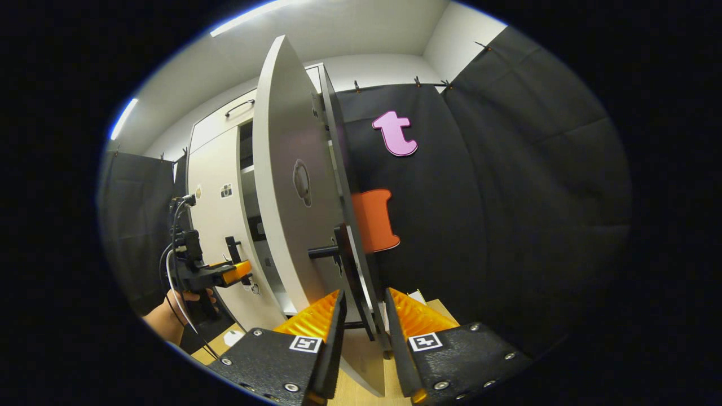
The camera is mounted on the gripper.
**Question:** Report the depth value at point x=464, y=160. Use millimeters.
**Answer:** Somewhere near 801 mm.

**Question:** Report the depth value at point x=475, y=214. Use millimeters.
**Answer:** Somewhere near 777 mm.

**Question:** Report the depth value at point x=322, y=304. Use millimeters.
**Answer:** Somewhere near 113 mm.

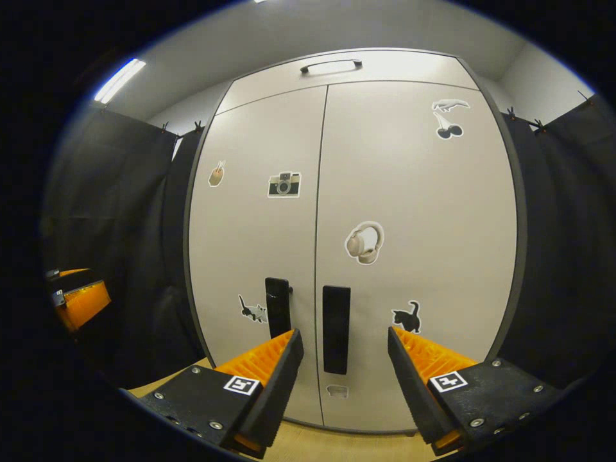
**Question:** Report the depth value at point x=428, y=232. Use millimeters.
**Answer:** Somewhere near 204 mm.

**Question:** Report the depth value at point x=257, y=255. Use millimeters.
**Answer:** Somewhere near 275 mm.

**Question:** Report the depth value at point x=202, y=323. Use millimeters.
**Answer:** Somewhere near 333 mm.

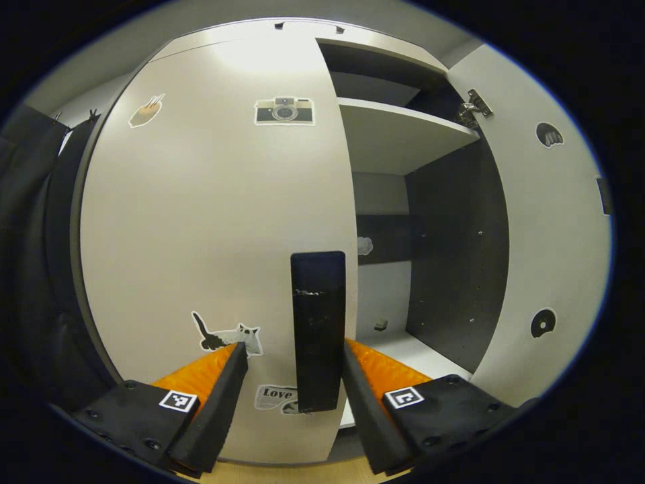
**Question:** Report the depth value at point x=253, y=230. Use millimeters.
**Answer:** Somewhere near 141 mm.

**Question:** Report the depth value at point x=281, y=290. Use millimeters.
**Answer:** Somewhere near 145 mm.

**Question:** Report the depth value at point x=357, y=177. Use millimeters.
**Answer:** Somewhere near 461 mm.

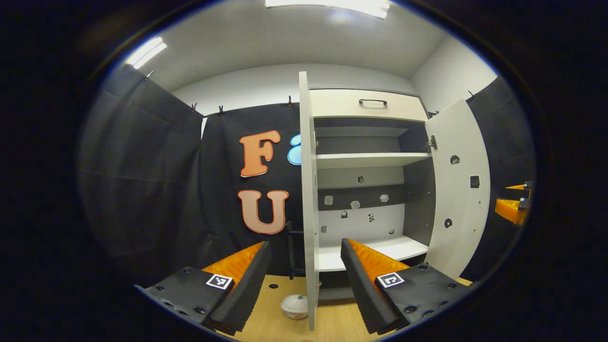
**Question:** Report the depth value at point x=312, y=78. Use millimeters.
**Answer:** Somewhere near 1405 mm.

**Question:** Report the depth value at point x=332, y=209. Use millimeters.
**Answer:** Somewhere near 702 mm.

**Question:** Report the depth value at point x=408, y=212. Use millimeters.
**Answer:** Somewhere near 592 mm.

